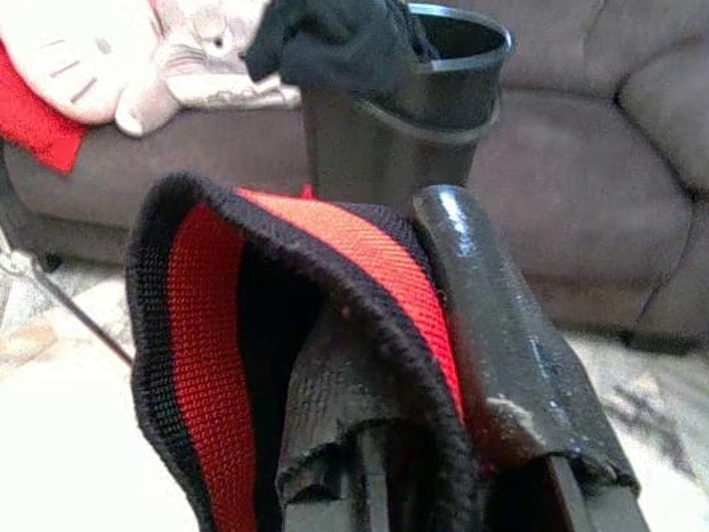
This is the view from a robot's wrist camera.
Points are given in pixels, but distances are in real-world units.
Q1. How far from the spot at pixel (160, 97) is the spot at pixel (23, 154)? Round it. Reply in plain English.
A1. About 0.33 m.

Q2. Camera-to-spot at pixel (146, 149) range? Round it. Reply in plain English.
A2. Looks like 1.08 m.

Q3. Quick check: how far is the spot at pixel (85, 136) from the spot at pixel (601, 204)? Round it. Reply in plain English.
A3. The distance is about 1.02 m.

Q4. Depth to the spot at pixel (85, 136), please. Round it. Reply in plain English.
A4. Estimated at 1.09 m.

Q5. From the camera, how far is the spot at pixel (160, 97)? Round it. Reply in plain English.
A5. 1.08 m.

Q6. What's the depth to the spot at pixel (148, 158)? Round it. Reply in plain English.
A6. The camera is 1.08 m from the spot at pixel (148, 158).

